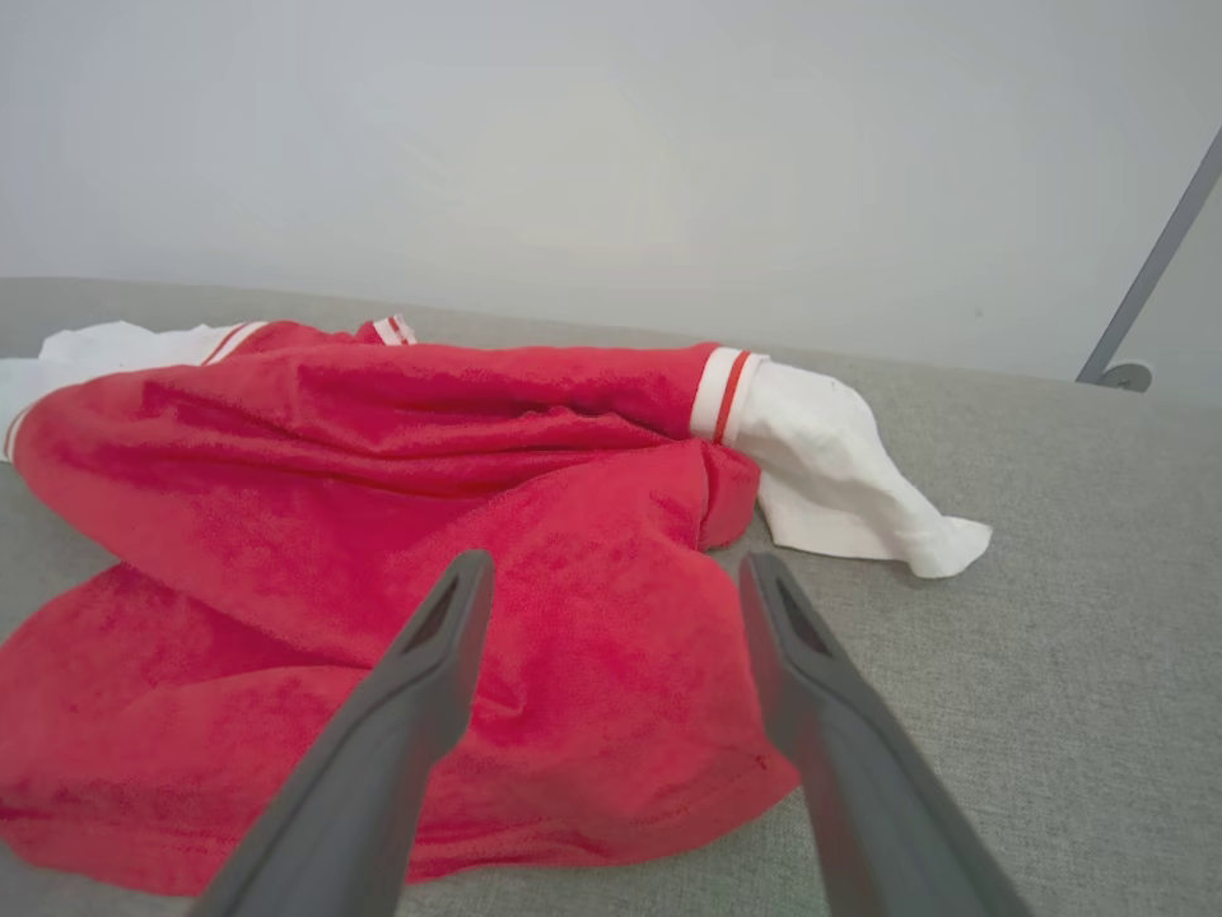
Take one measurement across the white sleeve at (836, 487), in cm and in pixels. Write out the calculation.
Actual size: about 10.0 cm
Endpoints: (741, 390), (924, 577)
Size in pixels = sqrt((924 - 741)^2 + (577 - 390)^2) = 262 px
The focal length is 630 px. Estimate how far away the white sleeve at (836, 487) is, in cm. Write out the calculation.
Distance = focal length * actual size / size in pixels = 630 * 10.0 / 262 = 24.0 cm
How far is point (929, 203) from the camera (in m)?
0.463
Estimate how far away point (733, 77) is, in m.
0.436
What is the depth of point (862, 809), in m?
0.063
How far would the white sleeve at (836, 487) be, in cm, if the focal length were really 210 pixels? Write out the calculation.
Distance = focal length * actual size / size in pixels = 210 * 10.0 / 262 = 8.0 cm
